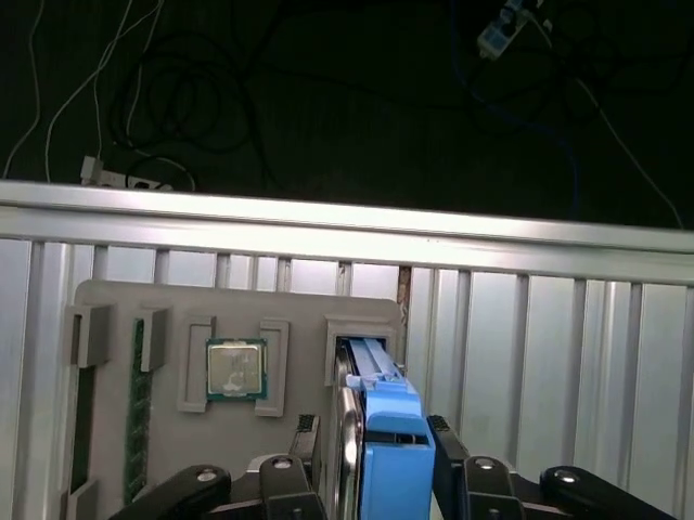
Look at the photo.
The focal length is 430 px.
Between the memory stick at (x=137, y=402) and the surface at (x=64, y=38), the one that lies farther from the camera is the surface at (x=64, y=38).
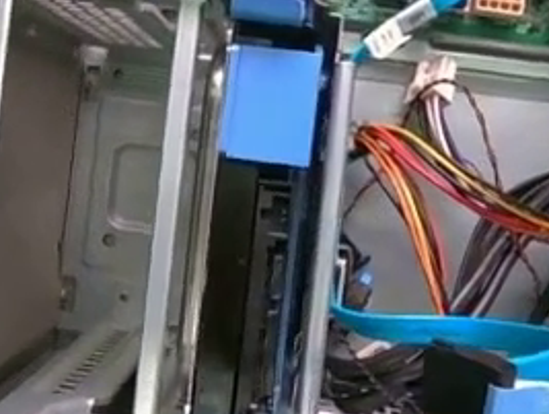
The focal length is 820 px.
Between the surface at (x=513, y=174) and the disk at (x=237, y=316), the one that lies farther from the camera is the surface at (x=513, y=174).
